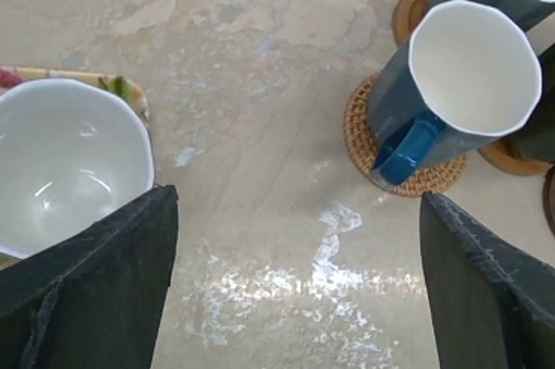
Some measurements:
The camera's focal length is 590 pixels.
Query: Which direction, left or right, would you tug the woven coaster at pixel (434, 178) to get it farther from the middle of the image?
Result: right
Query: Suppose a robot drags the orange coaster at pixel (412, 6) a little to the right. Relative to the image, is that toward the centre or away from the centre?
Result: away from the centre
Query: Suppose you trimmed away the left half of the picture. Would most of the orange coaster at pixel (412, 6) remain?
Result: yes
